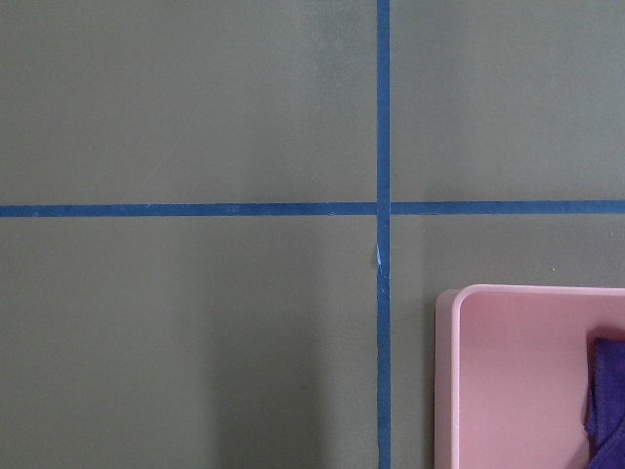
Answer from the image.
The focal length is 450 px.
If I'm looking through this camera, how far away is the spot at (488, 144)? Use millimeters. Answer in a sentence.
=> The spot at (488, 144) sits 352 millimeters from the camera.
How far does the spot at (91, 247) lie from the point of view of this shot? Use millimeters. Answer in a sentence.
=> The spot at (91, 247) has a depth from the camera of 376 millimeters.
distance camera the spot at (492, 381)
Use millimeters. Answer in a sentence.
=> Measured from the camera, the spot at (492, 381) is 341 millimeters away.
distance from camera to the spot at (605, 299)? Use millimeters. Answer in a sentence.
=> From the viewpoint of this photo, the spot at (605, 299) is 337 millimeters away.
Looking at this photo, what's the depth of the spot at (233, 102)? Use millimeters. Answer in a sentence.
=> From where the picture was taken, the spot at (233, 102) is about 372 millimeters away.
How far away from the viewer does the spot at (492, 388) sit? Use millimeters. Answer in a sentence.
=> In this image, the depth of the spot at (492, 388) is roughly 340 millimeters.
